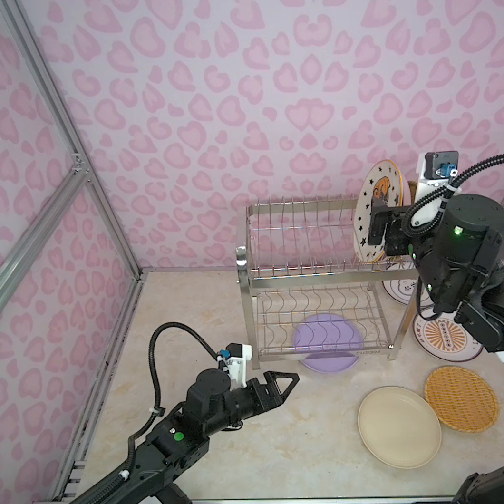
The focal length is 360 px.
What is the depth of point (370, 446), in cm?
84.1
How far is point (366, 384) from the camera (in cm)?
95.5
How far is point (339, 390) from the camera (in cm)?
94.3
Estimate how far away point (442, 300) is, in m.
0.431
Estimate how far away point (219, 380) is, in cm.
59.4
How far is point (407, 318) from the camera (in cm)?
86.0
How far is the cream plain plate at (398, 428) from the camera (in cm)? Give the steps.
True span ≈ 20.0 cm
Edge pixels: (376, 460), (421, 396)
Span in the image = √((421 − 376)² + (460 − 396)²) = 78 px
Distance = focal length × true span ÷ span in the image = 360 × 20.0 ÷ 78 = 92.3 cm
